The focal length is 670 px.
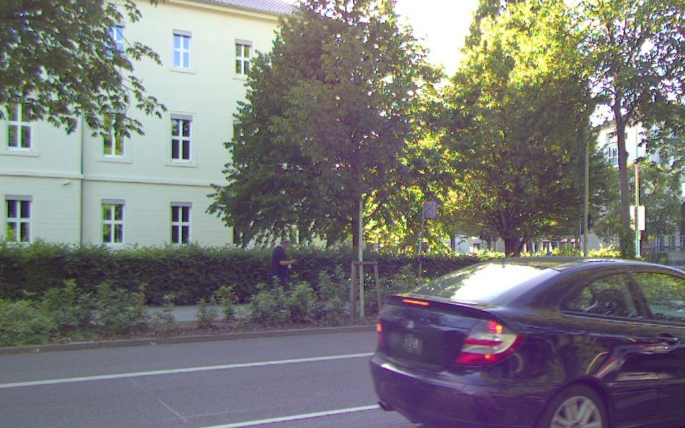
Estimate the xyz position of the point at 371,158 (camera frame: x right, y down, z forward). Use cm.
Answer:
(66, -118, 1516)

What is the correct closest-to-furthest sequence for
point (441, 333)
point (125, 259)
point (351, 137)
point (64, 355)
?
1. point (441, 333)
2. point (64, 355)
3. point (351, 137)
4. point (125, 259)

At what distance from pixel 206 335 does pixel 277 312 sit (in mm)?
2392

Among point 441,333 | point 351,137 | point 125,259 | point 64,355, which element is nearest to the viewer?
point 441,333

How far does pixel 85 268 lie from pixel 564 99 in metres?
13.6

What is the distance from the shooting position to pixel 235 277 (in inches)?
749

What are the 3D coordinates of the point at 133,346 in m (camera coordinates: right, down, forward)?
(-3.24, 1.98, 10.76)

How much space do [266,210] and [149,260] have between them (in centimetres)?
614

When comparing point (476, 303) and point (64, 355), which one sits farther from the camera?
point (64, 355)

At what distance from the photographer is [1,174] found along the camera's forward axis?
29985 millimetres

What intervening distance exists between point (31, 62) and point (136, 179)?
2178cm

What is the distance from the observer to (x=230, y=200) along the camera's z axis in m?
24.3

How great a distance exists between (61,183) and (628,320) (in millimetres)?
30054

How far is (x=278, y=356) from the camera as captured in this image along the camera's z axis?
31.1 ft

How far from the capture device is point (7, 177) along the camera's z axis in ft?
98.6

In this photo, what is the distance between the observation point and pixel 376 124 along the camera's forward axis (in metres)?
14.4

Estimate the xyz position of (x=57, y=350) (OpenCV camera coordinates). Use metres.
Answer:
(-4.22, 1.97, 10.39)

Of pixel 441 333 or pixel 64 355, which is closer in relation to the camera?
pixel 441 333

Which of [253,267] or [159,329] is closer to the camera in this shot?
[159,329]

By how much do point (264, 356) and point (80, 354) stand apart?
2.71 metres

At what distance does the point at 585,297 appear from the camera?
15.1 ft

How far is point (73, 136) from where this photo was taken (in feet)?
103

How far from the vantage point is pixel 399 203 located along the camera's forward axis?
24.7 m
